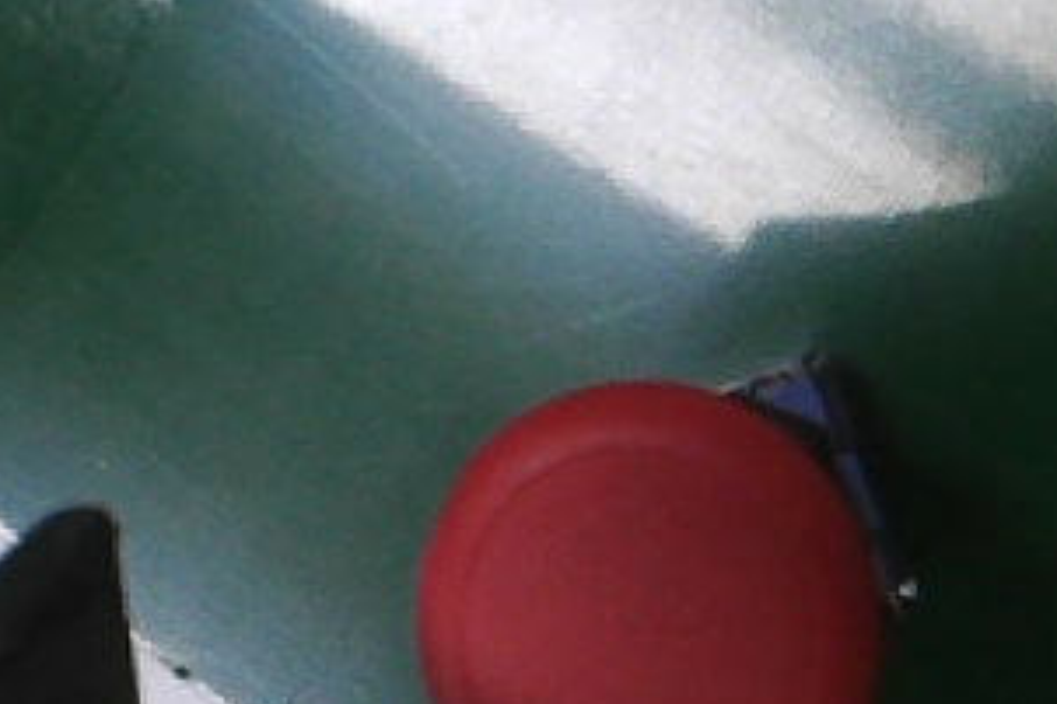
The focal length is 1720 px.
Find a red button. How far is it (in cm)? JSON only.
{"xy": [649, 597], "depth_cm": 13.0}
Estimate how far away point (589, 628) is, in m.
0.131
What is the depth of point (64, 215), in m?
0.228
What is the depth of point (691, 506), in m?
0.131
